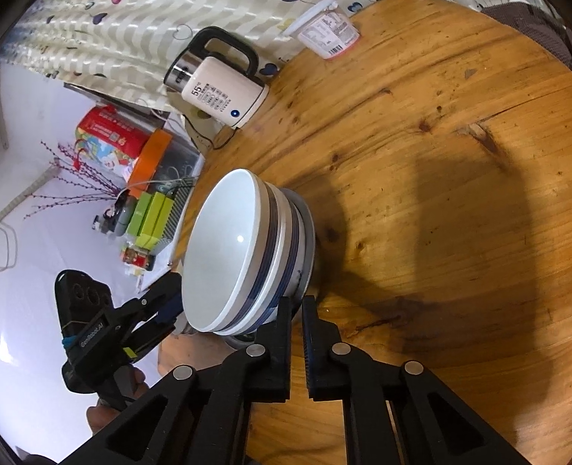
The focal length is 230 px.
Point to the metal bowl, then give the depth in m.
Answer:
[308,235], 0.140 m

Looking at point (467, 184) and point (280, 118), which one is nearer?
point (467, 184)

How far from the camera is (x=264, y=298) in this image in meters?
0.119

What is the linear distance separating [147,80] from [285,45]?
42.9 centimetres

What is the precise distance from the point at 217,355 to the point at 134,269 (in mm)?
1091

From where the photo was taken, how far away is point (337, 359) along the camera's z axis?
69 mm

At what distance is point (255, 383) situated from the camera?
0.064 m

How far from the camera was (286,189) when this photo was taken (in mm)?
174

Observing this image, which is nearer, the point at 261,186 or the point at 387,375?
the point at 387,375

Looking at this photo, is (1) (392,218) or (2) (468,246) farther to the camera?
(1) (392,218)

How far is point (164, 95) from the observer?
0.561 metres

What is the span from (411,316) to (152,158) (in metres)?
0.855

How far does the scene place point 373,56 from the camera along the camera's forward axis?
230 millimetres

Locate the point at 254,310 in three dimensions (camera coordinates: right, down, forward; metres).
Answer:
(-0.017, 0.041, 0.120)

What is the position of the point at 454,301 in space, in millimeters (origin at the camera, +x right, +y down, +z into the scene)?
(87, 35, 94)

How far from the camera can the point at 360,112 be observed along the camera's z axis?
0.678 ft

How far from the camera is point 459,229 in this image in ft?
0.343

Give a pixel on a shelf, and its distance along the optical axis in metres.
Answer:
(148, 197), 0.679 metres

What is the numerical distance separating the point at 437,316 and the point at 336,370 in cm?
7.0
